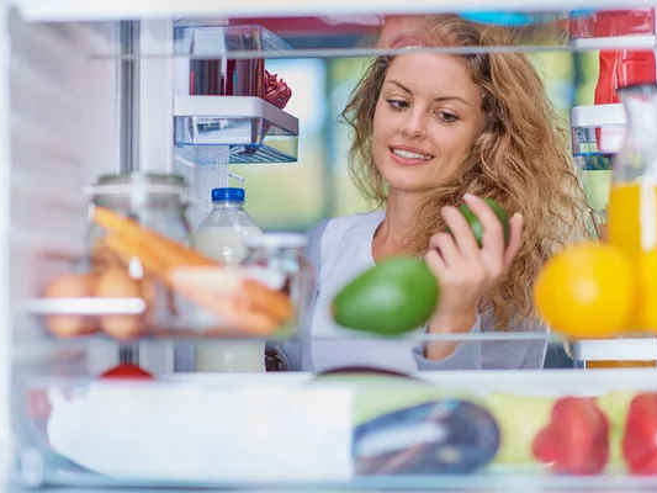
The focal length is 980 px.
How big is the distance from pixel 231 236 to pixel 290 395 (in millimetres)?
369

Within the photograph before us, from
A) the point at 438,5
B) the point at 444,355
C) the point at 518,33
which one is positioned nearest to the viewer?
the point at 438,5

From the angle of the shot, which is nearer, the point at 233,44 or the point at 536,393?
the point at 536,393

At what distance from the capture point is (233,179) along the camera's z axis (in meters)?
2.86

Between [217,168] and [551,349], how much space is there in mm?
1483

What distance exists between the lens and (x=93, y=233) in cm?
105

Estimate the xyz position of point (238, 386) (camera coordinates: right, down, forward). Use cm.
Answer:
(-9, 15, 102)

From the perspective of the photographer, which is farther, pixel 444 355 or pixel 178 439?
pixel 444 355

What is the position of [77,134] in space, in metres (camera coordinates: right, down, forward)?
(-0.31, -0.14, 1.20)

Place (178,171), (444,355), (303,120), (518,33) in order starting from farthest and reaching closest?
(303,120), (178,171), (444,355), (518,33)

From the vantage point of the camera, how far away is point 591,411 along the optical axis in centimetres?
103

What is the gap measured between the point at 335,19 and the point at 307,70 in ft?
8.98

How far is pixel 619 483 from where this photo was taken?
97cm

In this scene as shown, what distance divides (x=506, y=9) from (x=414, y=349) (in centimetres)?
71

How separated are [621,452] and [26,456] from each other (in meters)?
0.61

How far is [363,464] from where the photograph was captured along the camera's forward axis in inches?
39.1

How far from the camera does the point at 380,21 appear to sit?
116cm

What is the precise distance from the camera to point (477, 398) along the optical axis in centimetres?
100

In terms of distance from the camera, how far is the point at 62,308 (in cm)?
101

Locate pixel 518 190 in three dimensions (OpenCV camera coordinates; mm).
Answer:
(380, -112, 1956)

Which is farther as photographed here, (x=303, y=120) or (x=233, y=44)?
(x=303, y=120)

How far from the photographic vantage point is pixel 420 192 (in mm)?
2064

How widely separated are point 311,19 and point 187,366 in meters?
0.89
